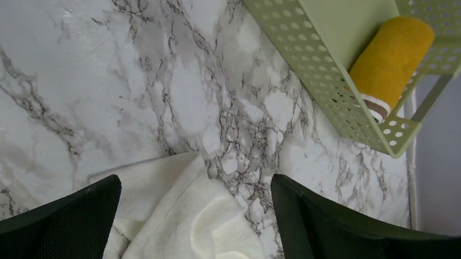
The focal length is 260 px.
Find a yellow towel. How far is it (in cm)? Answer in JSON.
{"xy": [387, 63], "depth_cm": 33.3}
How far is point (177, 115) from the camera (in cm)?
27.8
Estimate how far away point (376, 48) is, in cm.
34.0
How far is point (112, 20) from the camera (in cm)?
22.7
